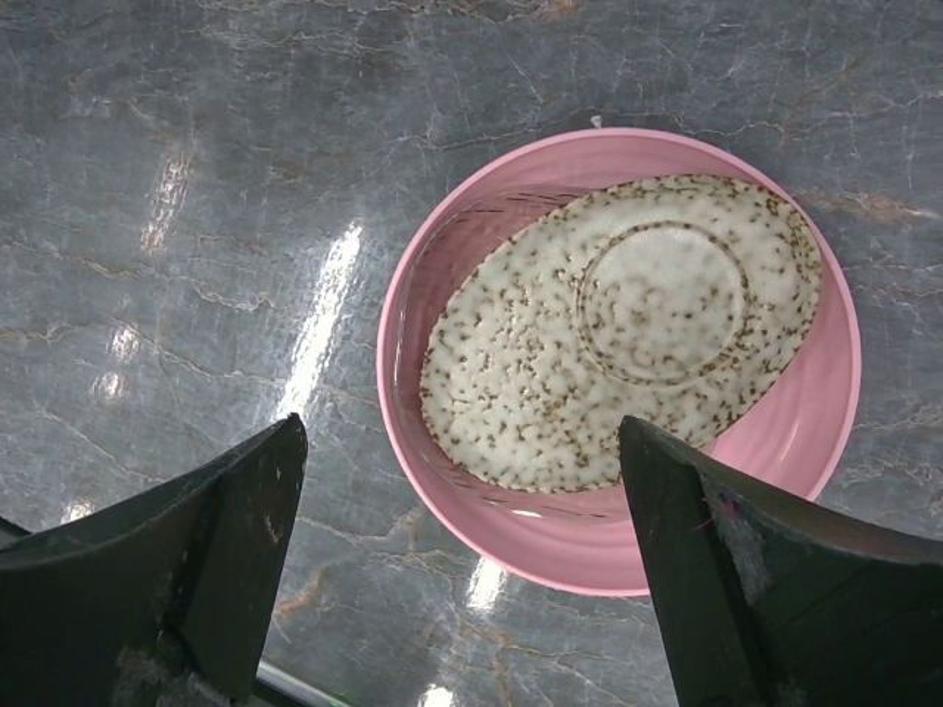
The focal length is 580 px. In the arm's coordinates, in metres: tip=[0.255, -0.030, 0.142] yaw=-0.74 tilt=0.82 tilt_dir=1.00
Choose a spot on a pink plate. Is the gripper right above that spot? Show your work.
Pink plate: at (787, 442)
Going straight down, the gripper lands at: (506, 386)
Error right in the picture ~ 0.121 m
Error up in the picture ~ -0.023 m
Picture right, in the arm's axes = (cos(yaw), sin(yaw)) = (cos(-0.74), sin(-0.74)) = (0.738, -0.674)
Picture up, in the arm's axes = (-sin(yaw), cos(yaw)) = (0.674, 0.738)
Move = error right * picture right + error up * picture up = 0.121 * (0.738, -0.674) + (-0.023) * (0.674, 0.738) = (0.074, -0.099) m
Target = tip + move = (0.255, -0.030) + (0.074, -0.099) = (0.329, -0.129) m
Length of the move = sqrt(0.074**2 + (-0.099)**2) = 0.124 m
Lined up (within 0.02 m)? 0.124 >= 0.02, so no
